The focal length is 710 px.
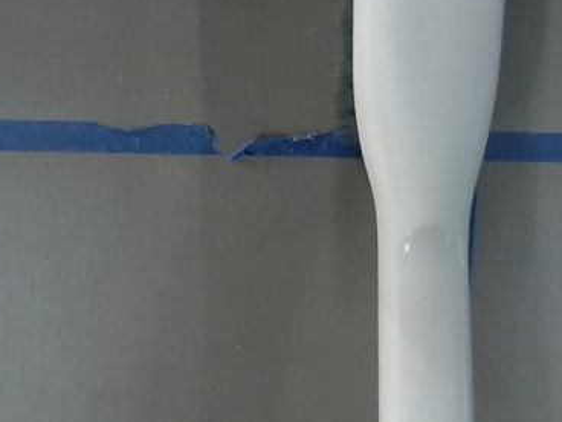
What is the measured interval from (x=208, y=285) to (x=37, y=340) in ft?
0.197

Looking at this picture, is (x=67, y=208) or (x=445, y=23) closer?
(x=445, y=23)

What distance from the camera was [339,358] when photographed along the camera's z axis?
245 mm

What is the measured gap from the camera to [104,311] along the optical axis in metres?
0.236

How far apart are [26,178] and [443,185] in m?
0.131

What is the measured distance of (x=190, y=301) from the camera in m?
0.238

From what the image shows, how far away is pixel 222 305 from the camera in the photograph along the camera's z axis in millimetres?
239

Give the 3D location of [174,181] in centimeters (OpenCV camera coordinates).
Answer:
(-3.5, -1.0, 23.0)

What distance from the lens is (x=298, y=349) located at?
0.243 metres

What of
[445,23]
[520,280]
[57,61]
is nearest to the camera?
[445,23]

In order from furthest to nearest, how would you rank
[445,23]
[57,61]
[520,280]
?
[520,280] > [57,61] > [445,23]

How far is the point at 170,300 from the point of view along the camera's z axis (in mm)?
237

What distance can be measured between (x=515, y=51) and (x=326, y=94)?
6.3 centimetres

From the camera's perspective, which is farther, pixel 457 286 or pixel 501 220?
pixel 501 220

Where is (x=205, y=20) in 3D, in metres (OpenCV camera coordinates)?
(-0.024, -0.060, 0.221)

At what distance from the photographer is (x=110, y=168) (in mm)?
228

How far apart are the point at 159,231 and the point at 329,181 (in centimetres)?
5.8

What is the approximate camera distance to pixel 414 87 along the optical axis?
0.583ft

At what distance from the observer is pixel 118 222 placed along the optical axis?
23.1cm

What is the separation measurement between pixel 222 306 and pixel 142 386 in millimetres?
39

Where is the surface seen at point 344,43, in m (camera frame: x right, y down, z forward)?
(0.020, -0.053, 0.225)

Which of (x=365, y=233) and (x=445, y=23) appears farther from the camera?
(x=365, y=233)
